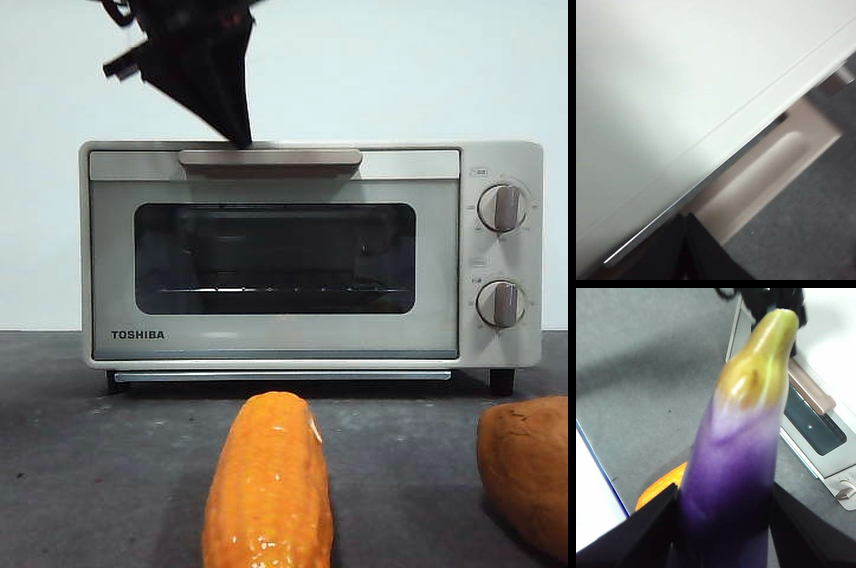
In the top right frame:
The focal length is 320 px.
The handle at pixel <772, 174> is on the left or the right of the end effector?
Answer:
To grasp the handle at pixel <772, 174>, the jaws have to slide right.
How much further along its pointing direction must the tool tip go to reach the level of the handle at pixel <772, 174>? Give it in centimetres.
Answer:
The approach-axis offset between the TCP and the handle at pixel <772, 174> is 2.4 centimetres.
